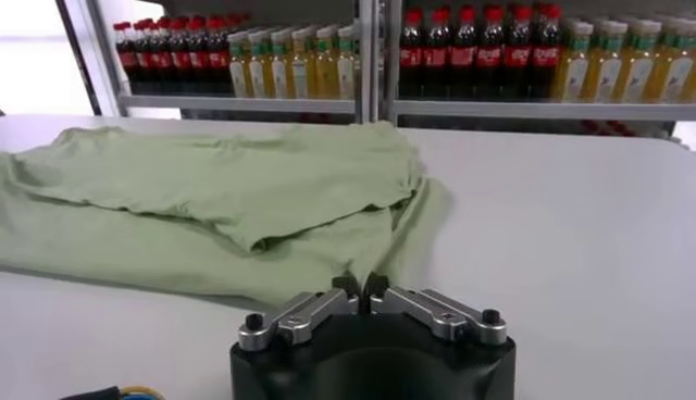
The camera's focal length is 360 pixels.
i need the depth for point (585, 86)
=> 948 millimetres
How far off is point (605, 365) from whoever took this picture?
=> 195 millimetres
Which one is less deep in the scene, point (513, 290) or point (84, 241)?
=> point (513, 290)
Depth to point (34, 28), please.
=> 2021 millimetres
How far away does point (166, 192) sit from the point where this was shot?
=> 397 millimetres
what depth is point (674, 249) at
=> 285 millimetres
